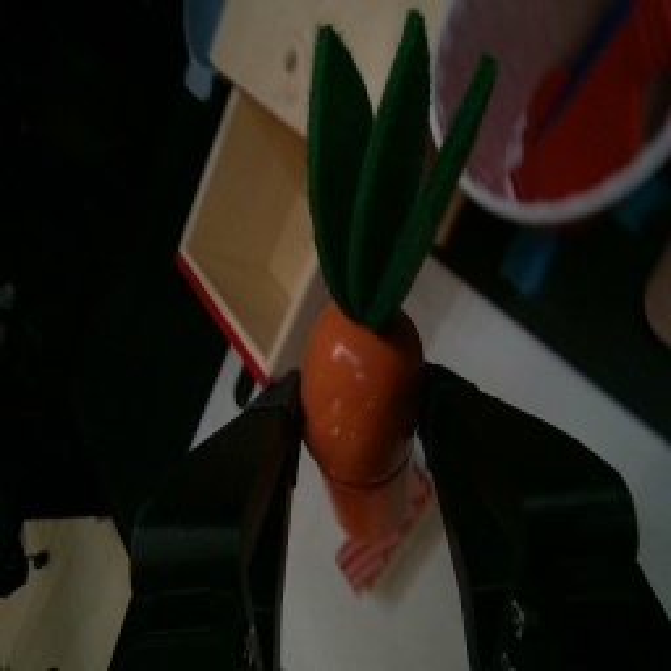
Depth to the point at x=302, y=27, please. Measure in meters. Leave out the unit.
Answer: 0.263
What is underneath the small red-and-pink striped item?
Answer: The striped item is lying on a white surface.
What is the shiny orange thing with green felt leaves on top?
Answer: A toy carrot
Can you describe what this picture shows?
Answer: A black gripper holds a toy carrot above a white surface, with an open wooden box, a white-rimmed round container with something red inside, and a small striped item nearby.
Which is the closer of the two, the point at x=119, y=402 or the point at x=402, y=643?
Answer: point at x=402, y=643
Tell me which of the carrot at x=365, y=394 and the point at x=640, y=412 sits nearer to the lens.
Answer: carrot at x=365, y=394
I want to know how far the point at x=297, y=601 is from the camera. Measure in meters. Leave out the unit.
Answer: 0.367
